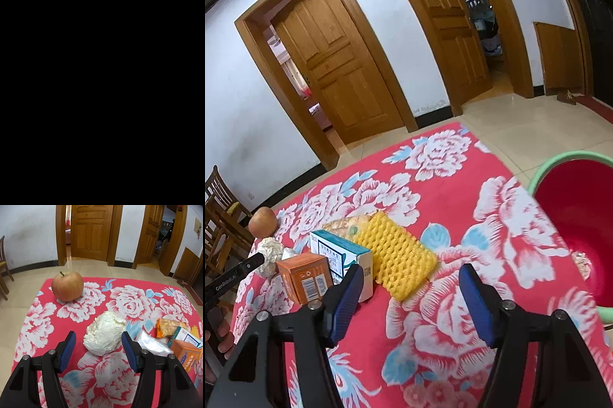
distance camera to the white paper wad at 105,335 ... 11.7cm
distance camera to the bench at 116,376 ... 11.3cm
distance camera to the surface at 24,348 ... 12.1cm
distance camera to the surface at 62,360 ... 6.7cm
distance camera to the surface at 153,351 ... 12.1cm
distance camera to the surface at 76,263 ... 159.3cm
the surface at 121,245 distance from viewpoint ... 131.0cm
